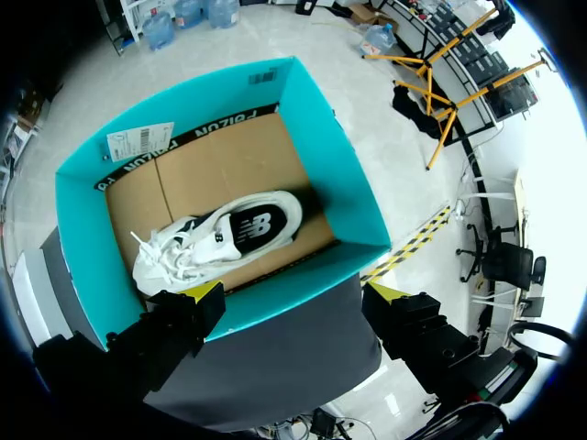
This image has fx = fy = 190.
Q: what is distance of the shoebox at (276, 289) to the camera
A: 23cm
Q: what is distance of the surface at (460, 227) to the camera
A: 153cm
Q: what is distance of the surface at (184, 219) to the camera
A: 26cm
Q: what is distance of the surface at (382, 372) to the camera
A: 123cm
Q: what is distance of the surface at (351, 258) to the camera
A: 23cm
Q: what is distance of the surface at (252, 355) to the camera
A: 30cm
